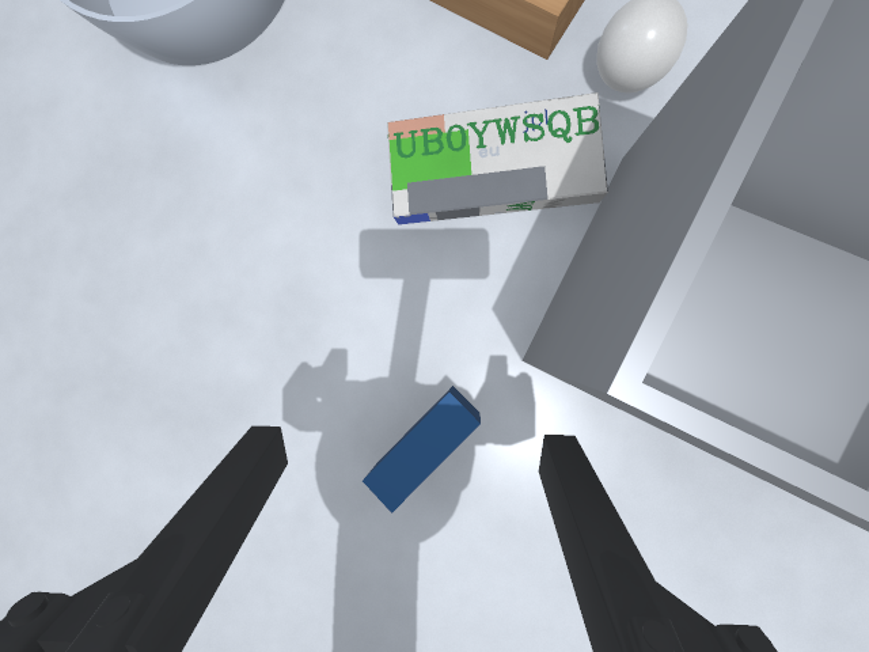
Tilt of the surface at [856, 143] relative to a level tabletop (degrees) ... 90 degrees
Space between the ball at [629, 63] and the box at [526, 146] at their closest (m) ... 0.007 meters
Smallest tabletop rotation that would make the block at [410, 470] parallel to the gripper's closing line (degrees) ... 47 degrees
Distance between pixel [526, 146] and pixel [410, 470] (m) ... 0.179 meters
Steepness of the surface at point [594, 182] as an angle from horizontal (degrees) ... 0 degrees
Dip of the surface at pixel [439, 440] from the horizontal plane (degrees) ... 0 degrees
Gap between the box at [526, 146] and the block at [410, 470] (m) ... 0.096 meters
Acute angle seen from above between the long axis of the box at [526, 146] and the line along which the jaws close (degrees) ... 5 degrees
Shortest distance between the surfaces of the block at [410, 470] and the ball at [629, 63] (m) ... 0.180 meters
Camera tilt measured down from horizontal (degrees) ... 83 degrees
